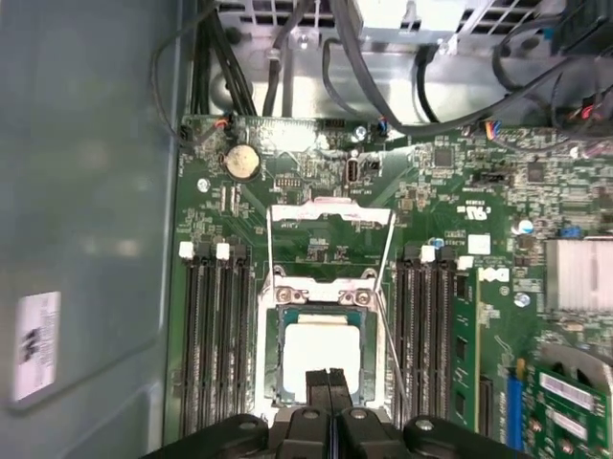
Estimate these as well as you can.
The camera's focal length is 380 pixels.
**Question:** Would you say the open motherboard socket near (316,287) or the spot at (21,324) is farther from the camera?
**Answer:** The open motherboard socket near (316,287).

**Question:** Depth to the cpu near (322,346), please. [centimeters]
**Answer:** 22 cm.

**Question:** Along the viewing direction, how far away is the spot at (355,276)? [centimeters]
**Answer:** 23 cm.

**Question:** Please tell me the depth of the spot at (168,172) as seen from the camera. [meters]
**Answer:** 0.22 m.

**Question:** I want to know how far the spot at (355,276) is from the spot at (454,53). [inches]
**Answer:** 7 in.

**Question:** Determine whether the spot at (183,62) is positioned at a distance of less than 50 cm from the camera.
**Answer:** Yes.

